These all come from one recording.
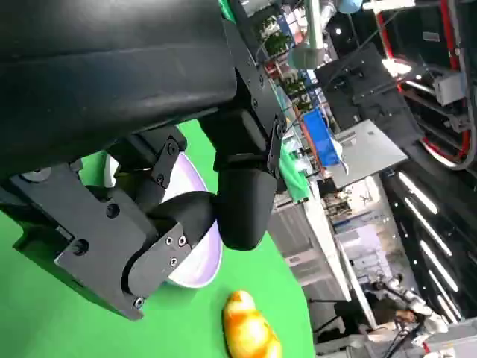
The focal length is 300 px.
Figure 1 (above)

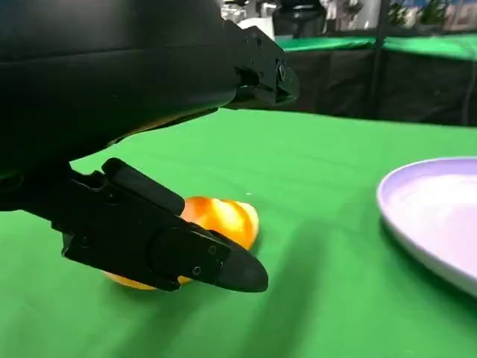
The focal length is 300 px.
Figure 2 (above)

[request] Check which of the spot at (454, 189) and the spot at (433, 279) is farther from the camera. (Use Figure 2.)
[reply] The spot at (454, 189).
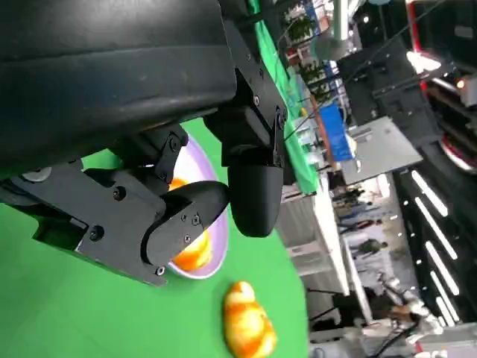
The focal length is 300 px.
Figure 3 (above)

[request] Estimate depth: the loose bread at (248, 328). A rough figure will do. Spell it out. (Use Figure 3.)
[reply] Thirty-eight centimetres.
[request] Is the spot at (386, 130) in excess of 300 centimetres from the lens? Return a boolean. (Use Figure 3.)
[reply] False
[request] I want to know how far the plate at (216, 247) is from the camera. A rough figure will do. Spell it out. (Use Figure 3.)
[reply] Forty centimetres.
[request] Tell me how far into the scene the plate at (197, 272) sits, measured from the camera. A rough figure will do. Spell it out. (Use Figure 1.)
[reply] Thirty-five centimetres.
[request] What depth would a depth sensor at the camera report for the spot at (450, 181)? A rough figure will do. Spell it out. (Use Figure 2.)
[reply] Twenty-seven centimetres.
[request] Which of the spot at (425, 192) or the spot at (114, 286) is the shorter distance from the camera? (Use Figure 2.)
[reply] The spot at (114, 286).
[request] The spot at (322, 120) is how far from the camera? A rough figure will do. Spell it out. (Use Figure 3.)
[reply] One hundred thirty-five centimetres.
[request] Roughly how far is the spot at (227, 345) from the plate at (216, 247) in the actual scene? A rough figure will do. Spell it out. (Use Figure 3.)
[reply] Thirteen centimetres.
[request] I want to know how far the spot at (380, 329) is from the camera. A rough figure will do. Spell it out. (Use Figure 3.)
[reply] Two hundred forty-five centimetres.
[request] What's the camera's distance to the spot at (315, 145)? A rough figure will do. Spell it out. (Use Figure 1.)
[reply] One hundred thirty-four centimetres.
